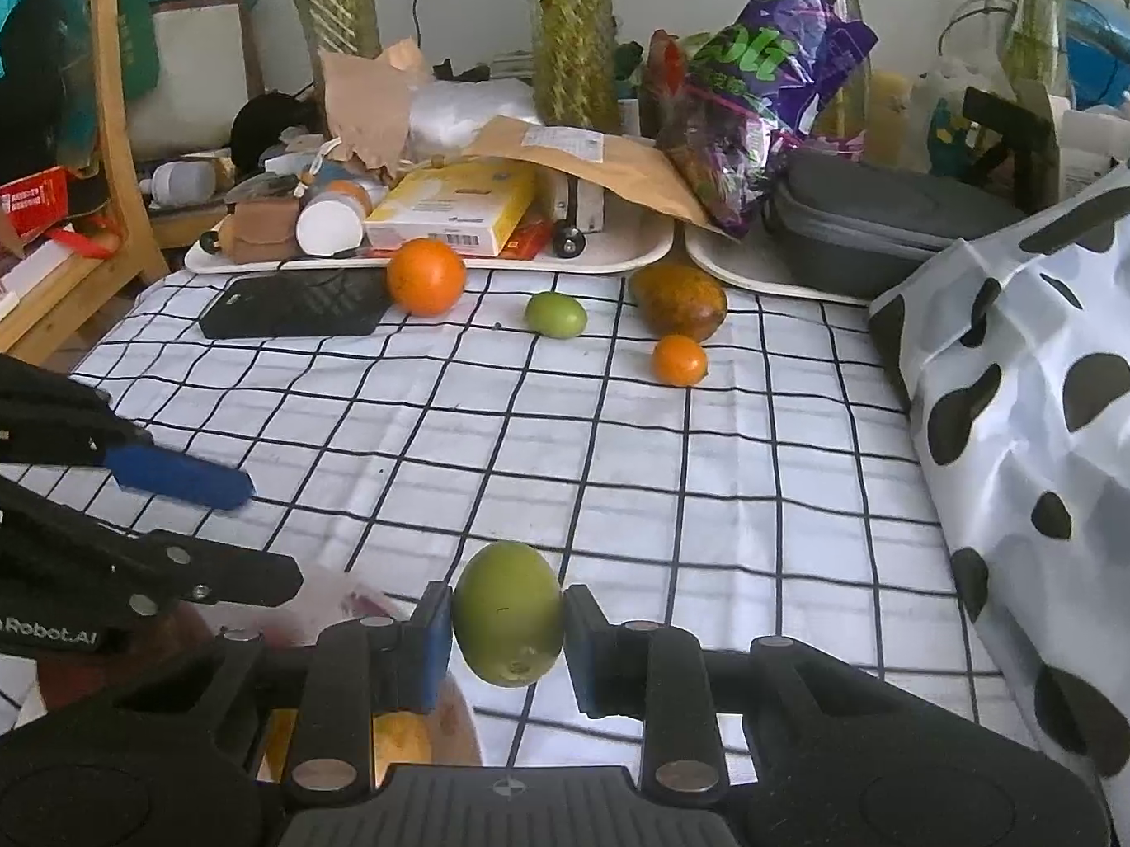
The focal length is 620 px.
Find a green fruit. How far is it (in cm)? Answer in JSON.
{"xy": [508, 591], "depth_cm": 13.4}
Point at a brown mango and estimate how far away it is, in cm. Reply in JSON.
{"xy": [678, 298], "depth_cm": 34.0}
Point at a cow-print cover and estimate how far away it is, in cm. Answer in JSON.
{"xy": [1026, 350], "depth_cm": 22.6}
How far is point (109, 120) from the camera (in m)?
0.664
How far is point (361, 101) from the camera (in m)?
0.450
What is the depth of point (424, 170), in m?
0.492
